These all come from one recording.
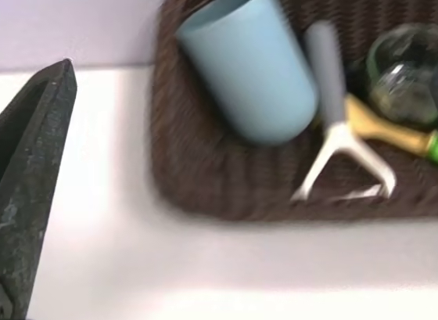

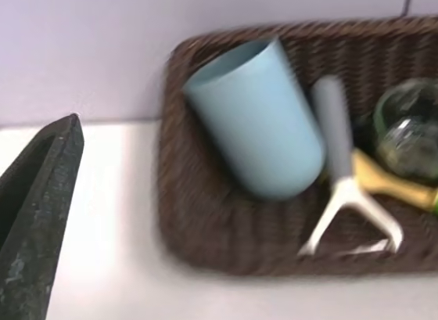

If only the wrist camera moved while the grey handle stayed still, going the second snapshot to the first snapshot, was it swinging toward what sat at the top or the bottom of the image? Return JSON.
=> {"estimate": "the bottom"}
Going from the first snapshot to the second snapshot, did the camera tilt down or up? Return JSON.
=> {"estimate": "up"}
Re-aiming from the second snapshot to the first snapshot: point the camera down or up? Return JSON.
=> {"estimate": "down"}
